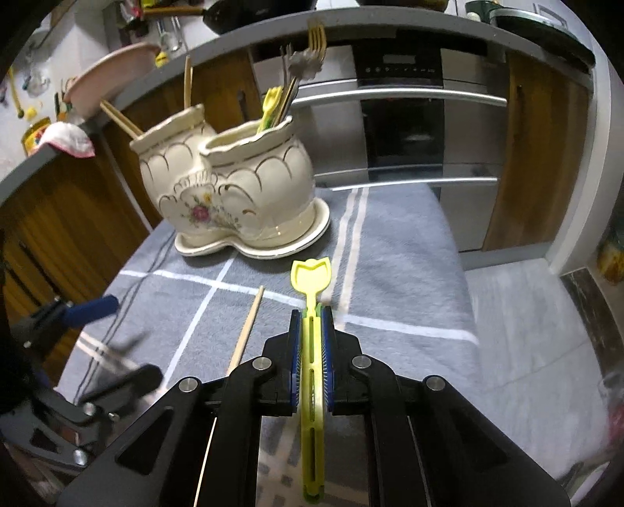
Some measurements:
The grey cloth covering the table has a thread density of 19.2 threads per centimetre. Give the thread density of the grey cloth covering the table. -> The grey cloth has a thread density of 19.2 threads per centimetre.
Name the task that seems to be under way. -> Putting utensils into a holder
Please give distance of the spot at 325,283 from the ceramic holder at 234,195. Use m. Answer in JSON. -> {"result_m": 0.092}
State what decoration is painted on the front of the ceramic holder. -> A floral design
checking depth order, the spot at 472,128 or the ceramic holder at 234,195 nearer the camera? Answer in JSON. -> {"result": "ceramic holder at 234,195"}
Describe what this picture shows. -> A black gripper holds a yellow-green utensil above a grey cloth with white stripes, facing a floral ceramic holder with forks and chopsticks in a kitchen.
